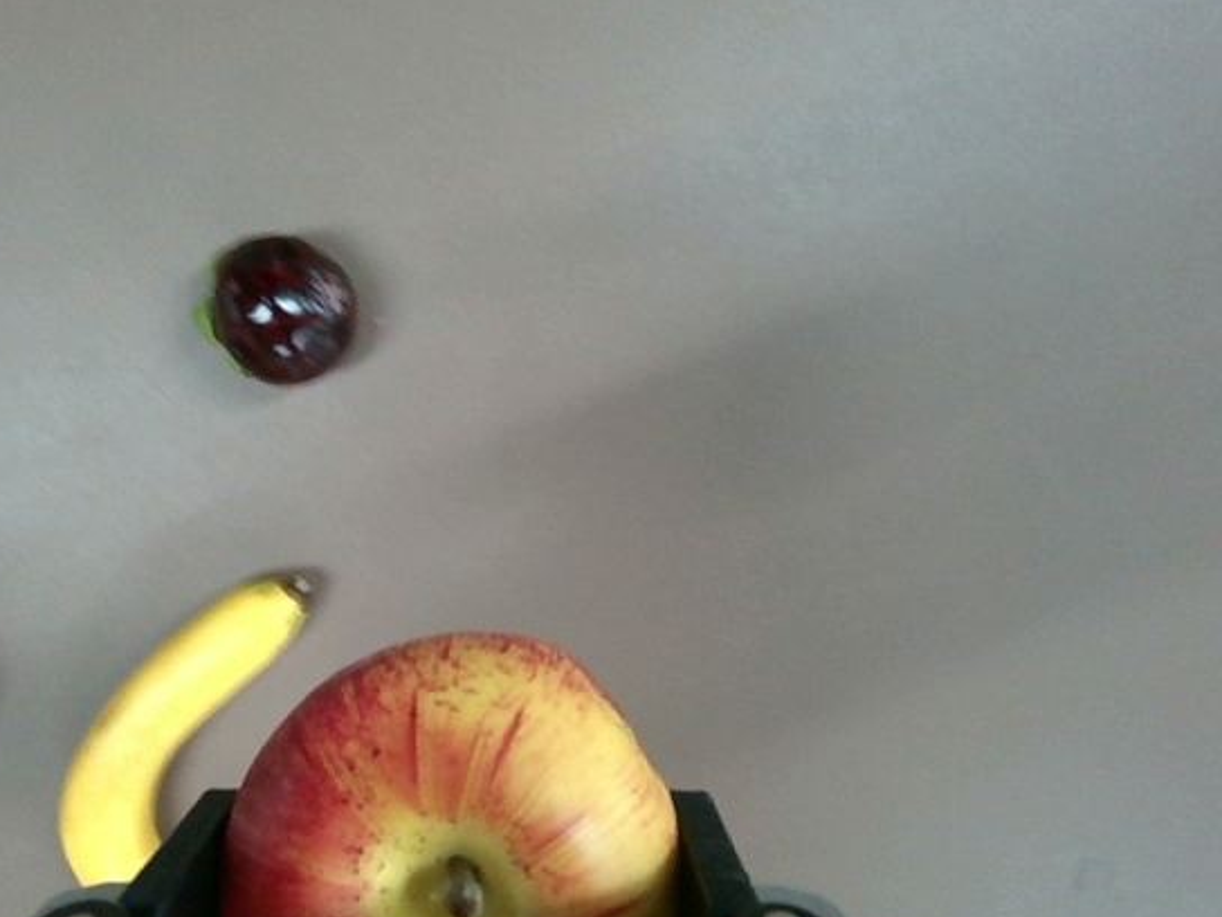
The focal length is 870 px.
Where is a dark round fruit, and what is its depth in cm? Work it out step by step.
Pixel: (281, 306)
Edge pixels: (207, 311), (356, 311)
Size in the image = 356 − 207 = 149 px
Real size ≈ 5.8 cm
Distance = focal length × real size / size in the image = 870 × 5.8 / 149 = 33.9 cm
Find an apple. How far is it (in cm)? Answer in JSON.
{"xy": [454, 857], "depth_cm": 12.3}
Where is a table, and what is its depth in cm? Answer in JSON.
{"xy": [796, 313], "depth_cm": 41.4}
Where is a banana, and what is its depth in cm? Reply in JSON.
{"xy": [167, 718], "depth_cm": 38.9}
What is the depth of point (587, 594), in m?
0.434
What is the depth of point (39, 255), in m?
0.373
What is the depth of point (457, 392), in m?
0.406
